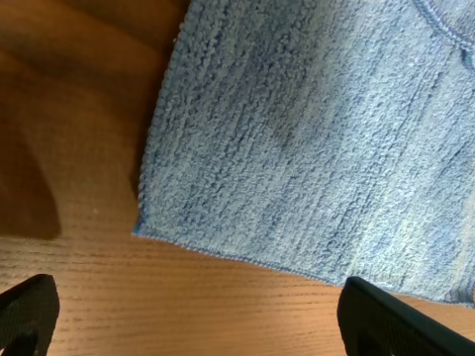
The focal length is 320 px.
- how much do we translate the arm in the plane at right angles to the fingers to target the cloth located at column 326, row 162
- right by 6.2 centimeters / up by 1.2 centimeters
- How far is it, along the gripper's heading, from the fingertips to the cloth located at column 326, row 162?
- 7.0 centimeters
